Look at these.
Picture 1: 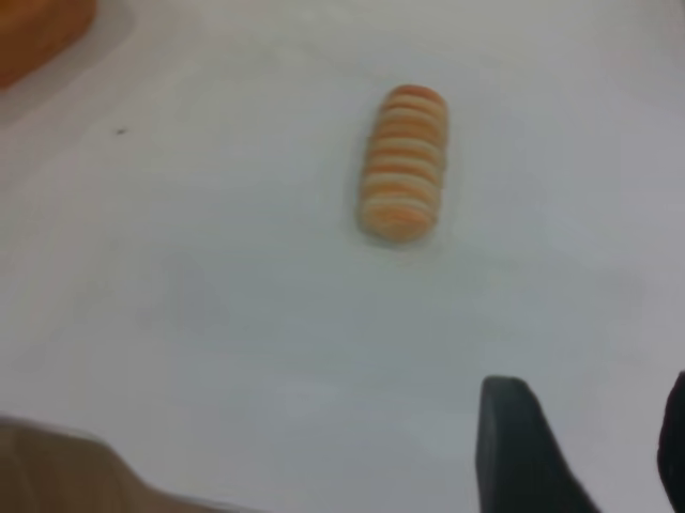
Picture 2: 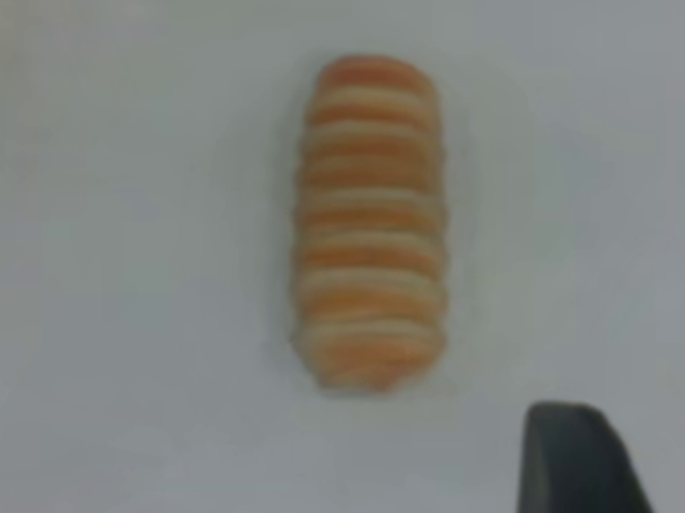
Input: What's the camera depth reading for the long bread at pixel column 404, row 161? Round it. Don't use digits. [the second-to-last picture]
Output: Forty-nine centimetres
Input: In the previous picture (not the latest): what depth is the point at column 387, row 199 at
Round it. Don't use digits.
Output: Forty-eight centimetres
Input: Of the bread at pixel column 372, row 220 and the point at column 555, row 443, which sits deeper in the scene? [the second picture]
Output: The bread at pixel column 372, row 220
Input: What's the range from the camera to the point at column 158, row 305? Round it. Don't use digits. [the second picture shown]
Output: Forty-nine centimetres
